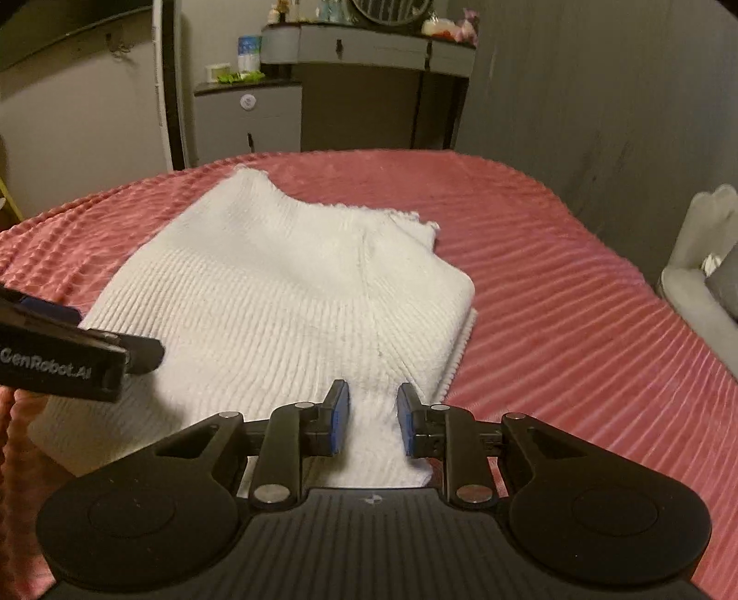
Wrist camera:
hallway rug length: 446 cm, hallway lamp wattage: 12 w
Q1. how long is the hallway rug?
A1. the hallway rug is 446 cm long.

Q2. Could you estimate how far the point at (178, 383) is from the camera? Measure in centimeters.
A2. I'd estimate 12.7 centimetres.

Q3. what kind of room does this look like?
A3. a bedroom

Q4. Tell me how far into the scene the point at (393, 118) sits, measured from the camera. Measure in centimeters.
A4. The camera is 158.2 centimetres from the point at (393, 118).

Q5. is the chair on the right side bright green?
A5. no, it's light grey

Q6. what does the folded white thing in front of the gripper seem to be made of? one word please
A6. fabric

